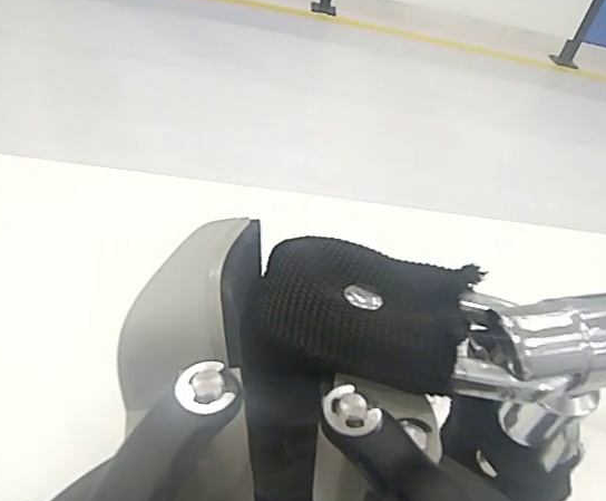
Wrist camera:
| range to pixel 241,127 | 202 cm |
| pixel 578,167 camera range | 237 cm |
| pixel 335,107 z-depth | 230 cm |
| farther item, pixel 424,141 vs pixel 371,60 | pixel 371,60 |
